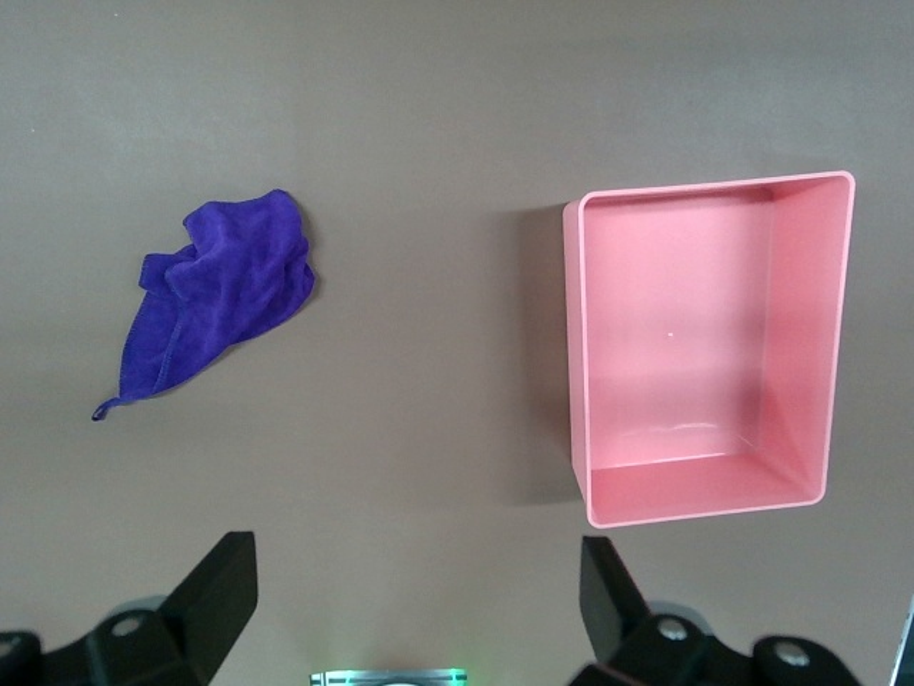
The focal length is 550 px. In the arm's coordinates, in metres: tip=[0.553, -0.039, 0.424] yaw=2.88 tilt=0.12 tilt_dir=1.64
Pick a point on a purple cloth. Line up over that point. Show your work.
Purple cloth: pixel (217, 293)
Spot straight below the gripper: (429, 309)
Gap right in the image ≈ -0.204 m
Gap up in the image ≈ 0.026 m
Image right, in the arm's axes = (cos(yaw), sin(yaw)) = (cos(2.88), sin(2.88)) = (-0.966, 0.259)
Image up, in the arm's axes = (-sin(yaw), cos(yaw)) = (-0.259, -0.966)
Move = gap right * image right + gap up * image up = -0.204 * (-0.966, 0.259) + 0.026 * (-0.259, -0.966) = (0.190, -0.078) m
Goal = tip + move = (0.553, -0.039) + (0.190, -0.078) = (0.743, -0.117) m
Distance to move = sqrt(0.190^2 + (-0.078)^2) = 0.205 m
Lined up before moving (within 0.02 m)? 0.205 >= 0.02, so no
